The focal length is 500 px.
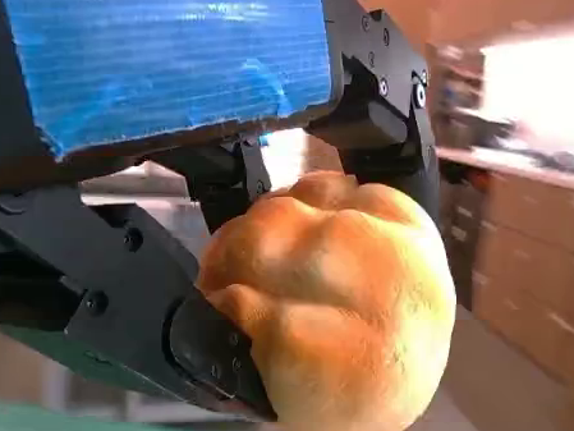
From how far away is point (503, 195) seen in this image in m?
2.643

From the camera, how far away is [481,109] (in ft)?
10.636

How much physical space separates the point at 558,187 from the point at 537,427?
3.544ft

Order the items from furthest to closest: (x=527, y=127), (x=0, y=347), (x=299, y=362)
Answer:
(x=527, y=127), (x=0, y=347), (x=299, y=362)

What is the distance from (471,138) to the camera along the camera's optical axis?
10.641 ft

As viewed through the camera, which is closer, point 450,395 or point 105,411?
point 105,411

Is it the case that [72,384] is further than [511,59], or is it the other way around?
[511,59]

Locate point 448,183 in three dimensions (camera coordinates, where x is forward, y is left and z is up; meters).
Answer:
(3.174, -1.046, 0.207)

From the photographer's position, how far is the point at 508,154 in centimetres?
294.4

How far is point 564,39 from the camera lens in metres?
2.357

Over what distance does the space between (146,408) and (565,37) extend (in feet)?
7.919

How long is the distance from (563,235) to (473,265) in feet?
2.319

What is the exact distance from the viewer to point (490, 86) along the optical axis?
3.177 m

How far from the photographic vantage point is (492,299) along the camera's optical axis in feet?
8.844

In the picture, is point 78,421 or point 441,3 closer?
point 78,421

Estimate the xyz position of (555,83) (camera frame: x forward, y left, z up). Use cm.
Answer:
(263.0, -148.5, 72.8)

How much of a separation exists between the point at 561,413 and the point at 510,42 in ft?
6.331

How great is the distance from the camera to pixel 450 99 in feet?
11.372

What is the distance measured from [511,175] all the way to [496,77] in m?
0.875

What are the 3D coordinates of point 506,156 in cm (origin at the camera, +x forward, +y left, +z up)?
(288.0, -131.1, 35.0)

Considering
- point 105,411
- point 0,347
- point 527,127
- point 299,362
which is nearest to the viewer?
point 299,362

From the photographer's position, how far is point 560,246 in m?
2.236

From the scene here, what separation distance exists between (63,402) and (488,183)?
91.87 inches
